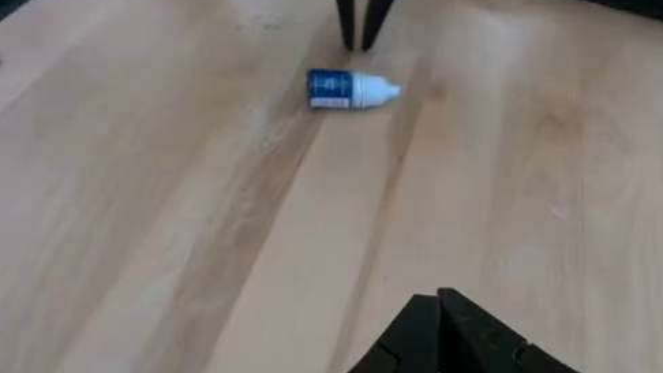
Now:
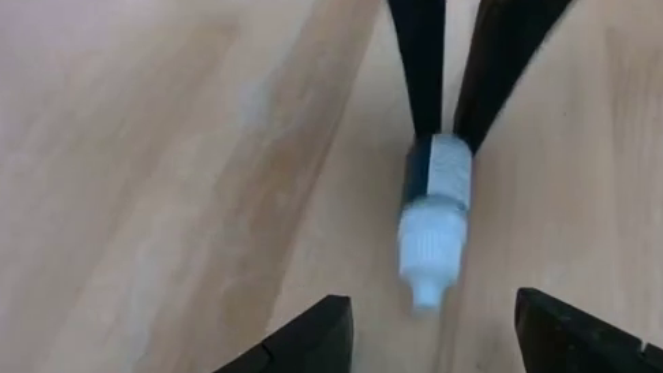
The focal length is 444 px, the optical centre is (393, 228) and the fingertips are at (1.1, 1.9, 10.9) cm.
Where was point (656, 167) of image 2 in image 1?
[523, 174]
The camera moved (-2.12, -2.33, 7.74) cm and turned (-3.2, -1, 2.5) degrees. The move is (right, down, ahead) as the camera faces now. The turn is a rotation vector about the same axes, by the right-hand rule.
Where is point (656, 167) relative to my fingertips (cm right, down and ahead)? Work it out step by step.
Match in image 1: (523, 174)
Lens distortion: small
Without the rotation = (523, 174) rotated by (3.2, 1, -2.5) degrees = (530, 142)
Disparity in x = 530 - 656 = -126 px
Pixels from centre = 530 - 393 = 137 px
Depth = (focal length × move right - pixels from centre × move ahead) / disparity = (444 × (-2.12) - 137 × 7.74) / (-126) = (-941.28 - 1060.38) / (-126) = -2001.66 / (-126) = 15.9 cm
Right of the camera = (x - centre x) × depth / focal length = (656 - 393) × 15.9 / 444 = 9.4 cm
Down from the camera = (y - centre y) × depth / focal length = (167 - 228) × 15.9 / 444 = -2.2 cm
Offset = (right, down, depth) - fingertips = (9.4, -2.2, 15.9) - (1.1, 1.9, 10.9) = (8.3, -4.1, 5.0) cm
Between the fingers? no
